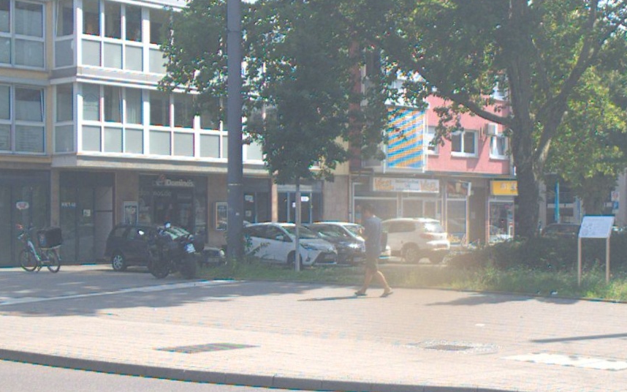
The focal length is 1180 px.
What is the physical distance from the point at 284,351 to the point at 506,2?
21.2 m

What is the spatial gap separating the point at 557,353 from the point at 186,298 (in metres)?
9.38

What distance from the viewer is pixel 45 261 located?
1339 inches

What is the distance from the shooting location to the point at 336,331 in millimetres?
16449

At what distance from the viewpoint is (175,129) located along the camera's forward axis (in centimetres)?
4181

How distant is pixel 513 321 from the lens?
682 inches

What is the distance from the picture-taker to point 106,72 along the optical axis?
39.4 meters

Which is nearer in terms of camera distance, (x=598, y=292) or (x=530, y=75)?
(x=598, y=292)

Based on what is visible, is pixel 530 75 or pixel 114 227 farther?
pixel 114 227

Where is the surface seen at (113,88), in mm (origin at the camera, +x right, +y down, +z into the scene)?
(-6858, -3506, 40403)

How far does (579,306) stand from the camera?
19218mm

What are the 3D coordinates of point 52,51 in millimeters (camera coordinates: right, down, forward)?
(-8722, -4616, 39447)

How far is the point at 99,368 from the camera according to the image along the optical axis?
12.3 metres

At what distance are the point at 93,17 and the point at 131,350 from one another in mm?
27752

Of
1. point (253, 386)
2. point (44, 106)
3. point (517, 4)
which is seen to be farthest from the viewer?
point (44, 106)

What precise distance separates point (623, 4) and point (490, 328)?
20663 millimetres

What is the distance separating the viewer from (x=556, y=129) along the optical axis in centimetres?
4316

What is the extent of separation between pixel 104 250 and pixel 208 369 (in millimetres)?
30797

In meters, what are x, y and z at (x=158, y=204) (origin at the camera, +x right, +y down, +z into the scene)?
(-5.85, 0.29, 44.38)

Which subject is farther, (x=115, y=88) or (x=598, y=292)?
(x=115, y=88)

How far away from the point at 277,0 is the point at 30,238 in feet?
33.3

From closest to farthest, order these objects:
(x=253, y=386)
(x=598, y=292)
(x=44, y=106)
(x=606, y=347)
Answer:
(x=253, y=386), (x=606, y=347), (x=598, y=292), (x=44, y=106)

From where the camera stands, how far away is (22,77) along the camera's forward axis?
1514 inches
